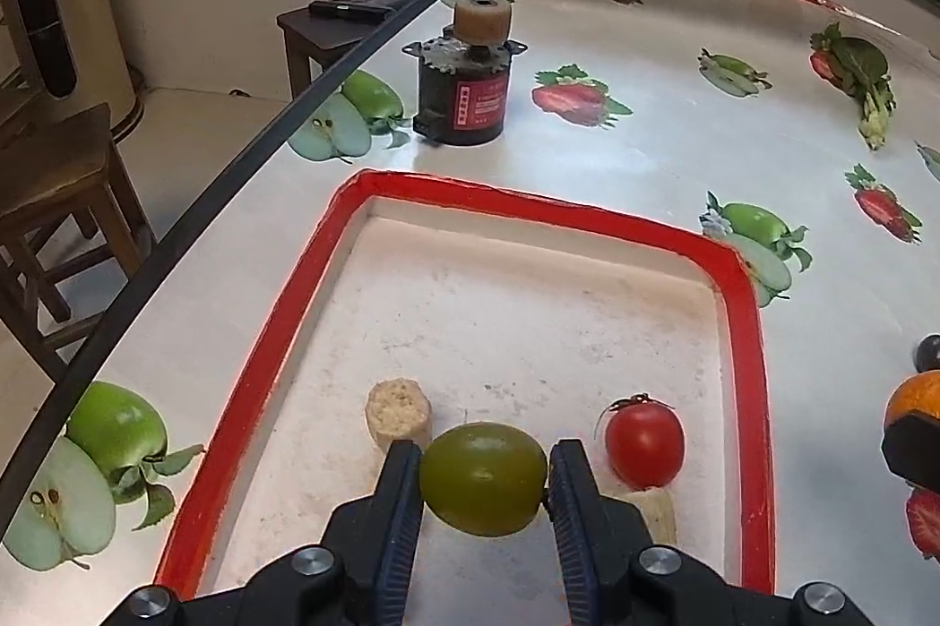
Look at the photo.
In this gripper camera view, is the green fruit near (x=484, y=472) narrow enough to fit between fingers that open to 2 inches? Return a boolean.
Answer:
True
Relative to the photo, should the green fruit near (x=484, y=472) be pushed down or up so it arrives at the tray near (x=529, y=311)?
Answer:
Up.
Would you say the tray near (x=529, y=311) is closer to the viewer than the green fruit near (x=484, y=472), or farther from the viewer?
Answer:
Farther.
